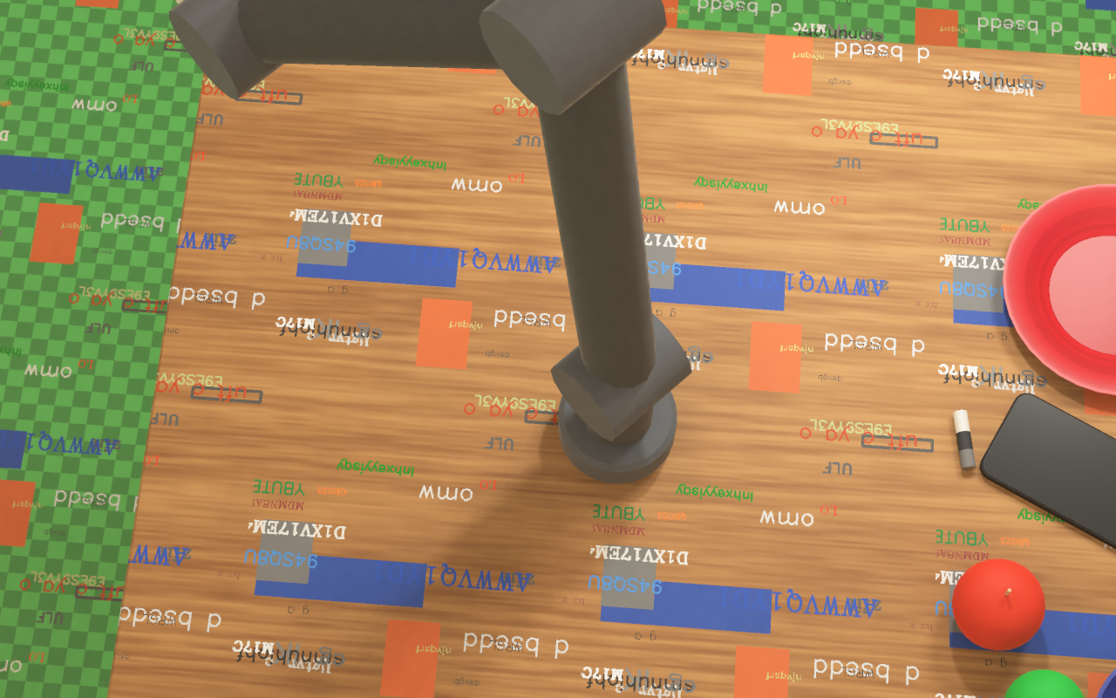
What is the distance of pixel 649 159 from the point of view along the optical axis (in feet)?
5.418

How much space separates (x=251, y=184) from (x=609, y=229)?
0.489 meters

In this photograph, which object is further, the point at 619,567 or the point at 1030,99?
the point at 1030,99

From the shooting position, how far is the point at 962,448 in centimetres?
155.7

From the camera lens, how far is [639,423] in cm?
149.7

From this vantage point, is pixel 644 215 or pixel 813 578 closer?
pixel 813 578

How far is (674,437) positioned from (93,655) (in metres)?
0.918

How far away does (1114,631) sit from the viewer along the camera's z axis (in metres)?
1.517

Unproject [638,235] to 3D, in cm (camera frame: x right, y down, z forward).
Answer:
(4.8, -6.8, 127.0)

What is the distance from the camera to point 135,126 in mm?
2455

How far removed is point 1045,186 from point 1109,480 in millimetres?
240

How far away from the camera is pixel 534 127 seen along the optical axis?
1661 mm

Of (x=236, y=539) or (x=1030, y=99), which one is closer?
(x=236, y=539)

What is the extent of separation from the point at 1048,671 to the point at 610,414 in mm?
351

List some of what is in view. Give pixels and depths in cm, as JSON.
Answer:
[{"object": "battery", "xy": [964, 440], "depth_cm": 155.8}]

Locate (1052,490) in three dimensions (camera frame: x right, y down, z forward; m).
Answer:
(0.358, 0.102, 1.546)

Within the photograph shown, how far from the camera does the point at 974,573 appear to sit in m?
1.483

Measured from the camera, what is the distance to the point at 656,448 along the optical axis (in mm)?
1530
